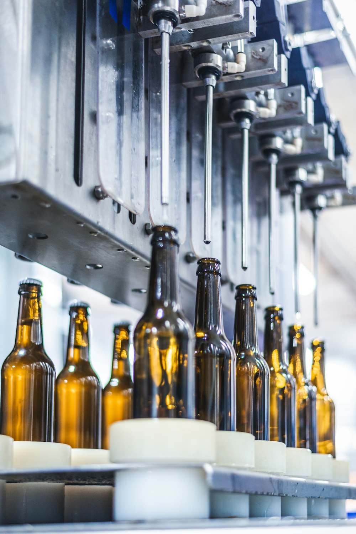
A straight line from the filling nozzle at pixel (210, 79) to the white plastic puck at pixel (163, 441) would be 54.3 centimetres long.
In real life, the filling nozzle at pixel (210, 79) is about 24.0 centimetres long.
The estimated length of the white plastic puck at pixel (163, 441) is 10.0 centimetres.
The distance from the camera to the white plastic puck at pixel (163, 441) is 105.8 centimetres.
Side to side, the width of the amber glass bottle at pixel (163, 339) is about 5.7 centimetres.
